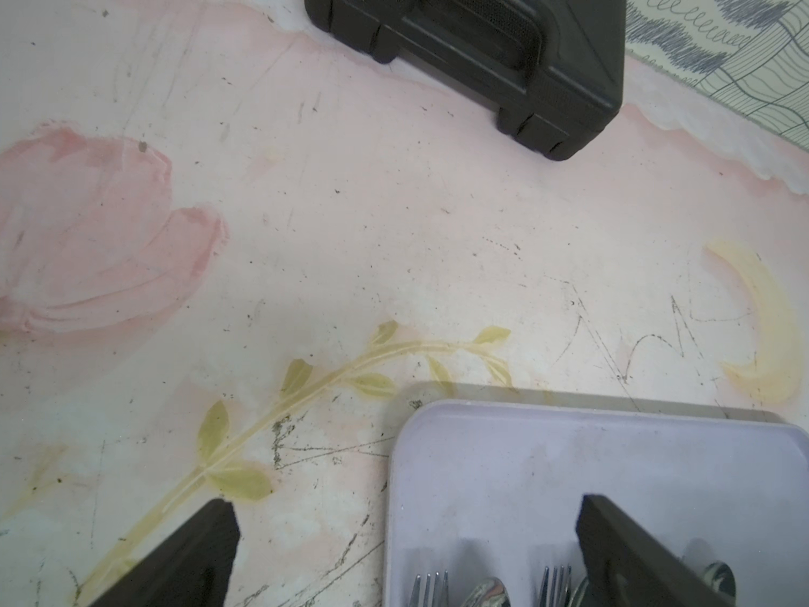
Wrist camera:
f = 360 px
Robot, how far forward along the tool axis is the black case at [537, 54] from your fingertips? 236 millimeters.
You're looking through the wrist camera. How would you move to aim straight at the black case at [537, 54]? Right by 89 millimeters / up by 125 millimeters.
